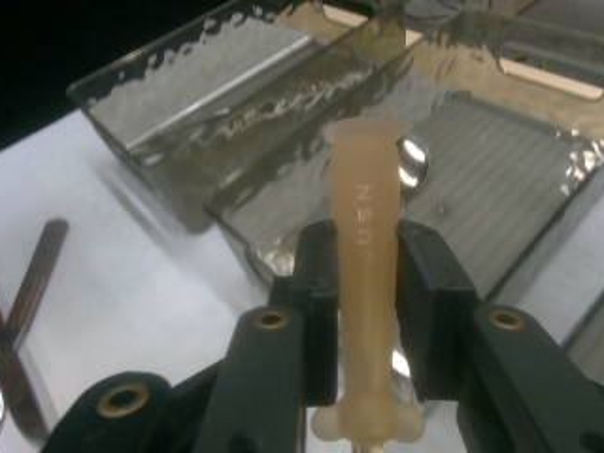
line length the metal spoon at pixel column 416, row 155 to the tan handle at pixel column 365, row 216 - 25 centimetres
line length the point at column 31, row 372 to the point at column 512, row 82 - 41 centimetres
line length the point at column 248, row 251 to the point at column 59, row 352 - 17 centimetres
line length the point at column 548, row 159 to the point at column 129, row 153 - 30 centimetres
farther object (the tan handle at pixel column 365, row 216 | the metal spoon at pixel column 416, row 155) - The metal spoon
farther item, the point at column 369, row 295 vs the point at column 129, row 153 - The point at column 129, row 153
distance from camera to the point at column 548, row 159 - 30 centimetres
